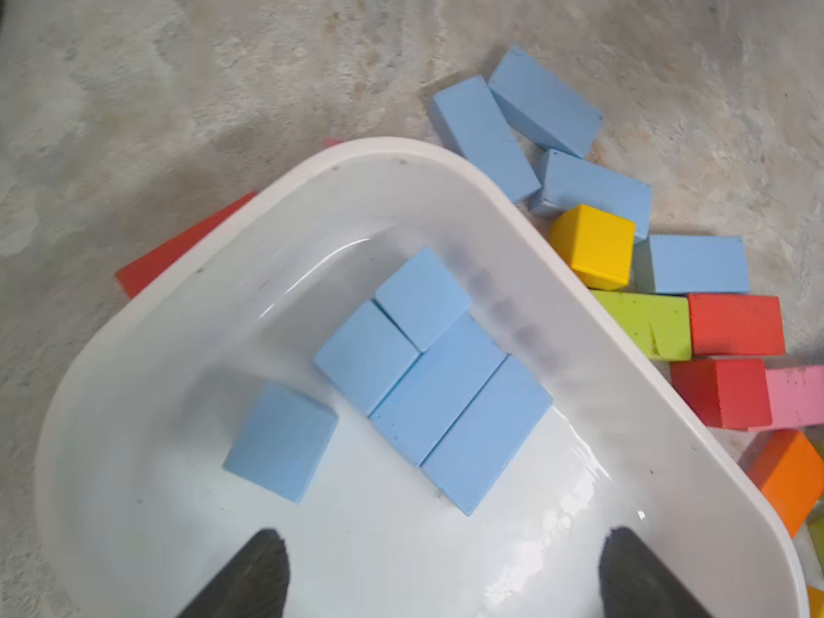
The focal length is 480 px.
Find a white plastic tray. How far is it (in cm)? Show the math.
Location: (388, 154)
Endpoints: (48, 409), (687, 409)
Apparent size = 687 - 48 = 639 px
True size ≈ 19.4 cm
Distance = focal length · true size / apparent size = 480 · 19.4 / 639 = 14.6 cm
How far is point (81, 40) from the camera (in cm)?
19.8
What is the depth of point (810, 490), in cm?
24.1
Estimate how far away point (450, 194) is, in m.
0.174
